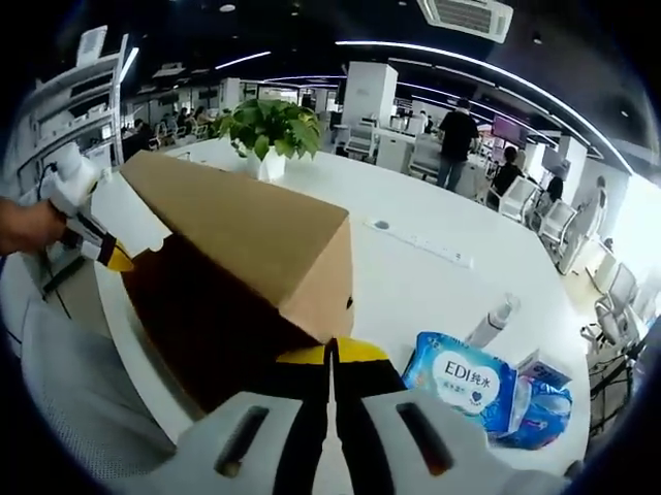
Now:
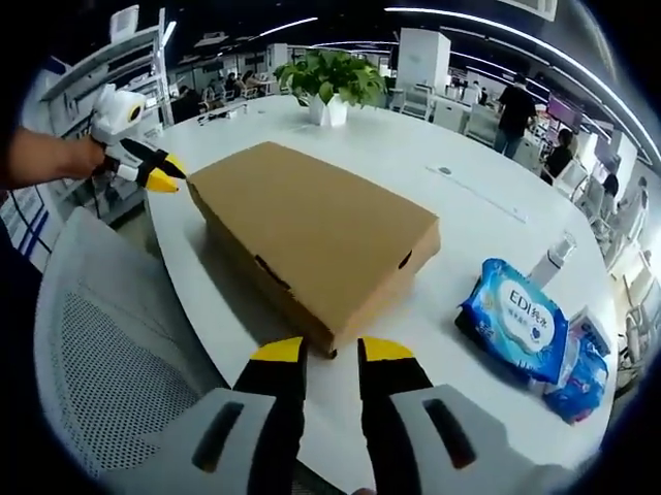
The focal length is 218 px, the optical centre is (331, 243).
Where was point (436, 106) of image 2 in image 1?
[380, 140]
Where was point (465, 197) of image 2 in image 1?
[403, 254]
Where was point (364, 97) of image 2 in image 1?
[301, 147]
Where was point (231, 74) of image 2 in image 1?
[184, 110]
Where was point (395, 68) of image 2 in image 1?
[341, 103]
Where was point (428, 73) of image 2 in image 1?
[373, 106]
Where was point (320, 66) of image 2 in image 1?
[257, 118]
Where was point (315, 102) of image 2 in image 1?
[252, 156]
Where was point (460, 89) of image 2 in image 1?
[405, 119]
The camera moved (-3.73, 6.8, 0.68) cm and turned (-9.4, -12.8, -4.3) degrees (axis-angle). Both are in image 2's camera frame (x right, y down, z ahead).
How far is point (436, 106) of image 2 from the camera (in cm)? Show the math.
Same point in image 1: (380, 140)
Lens distortion: too large to triangulate
Depth ≈ 234.2 cm
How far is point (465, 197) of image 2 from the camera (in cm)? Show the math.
Same point in image 1: (403, 254)
Lens distortion: too large to triangulate
Depth ≈ 40.2 cm
